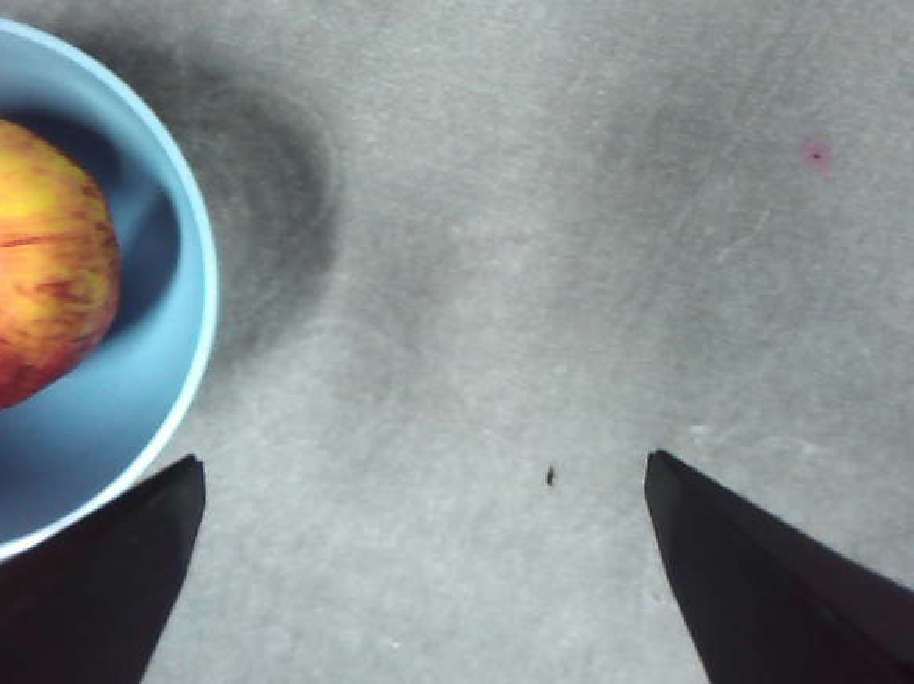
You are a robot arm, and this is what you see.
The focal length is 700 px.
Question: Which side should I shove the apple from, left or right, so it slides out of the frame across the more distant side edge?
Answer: left

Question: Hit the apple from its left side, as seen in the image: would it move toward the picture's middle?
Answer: yes

